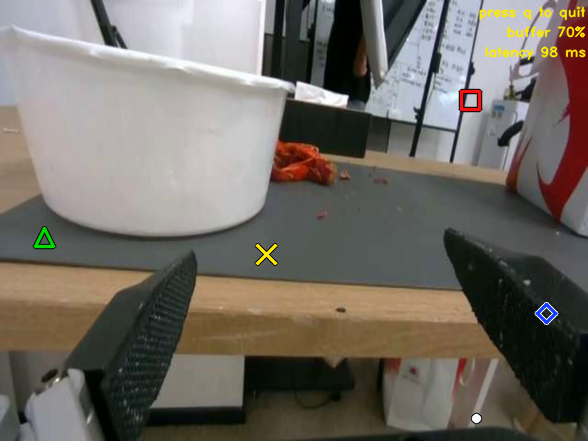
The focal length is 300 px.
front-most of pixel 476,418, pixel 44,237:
pixel 44,237
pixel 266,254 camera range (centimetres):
21.9
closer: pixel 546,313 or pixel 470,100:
pixel 546,313
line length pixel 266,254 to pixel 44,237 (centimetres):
14.5
